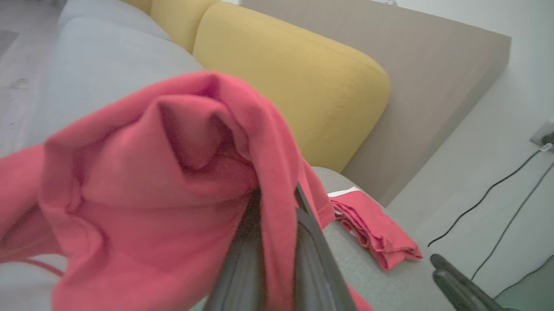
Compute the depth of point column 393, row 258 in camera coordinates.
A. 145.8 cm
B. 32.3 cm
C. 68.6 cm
B. 32.3 cm
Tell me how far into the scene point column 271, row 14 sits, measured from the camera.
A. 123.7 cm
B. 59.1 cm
A. 123.7 cm
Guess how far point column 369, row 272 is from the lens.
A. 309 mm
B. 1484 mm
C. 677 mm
A. 309 mm
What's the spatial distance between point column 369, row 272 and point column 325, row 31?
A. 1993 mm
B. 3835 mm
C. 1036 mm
C. 1036 mm
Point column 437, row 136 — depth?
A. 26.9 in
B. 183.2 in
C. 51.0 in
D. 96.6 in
A. 26.9 in
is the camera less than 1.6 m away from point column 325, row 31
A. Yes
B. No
A. Yes
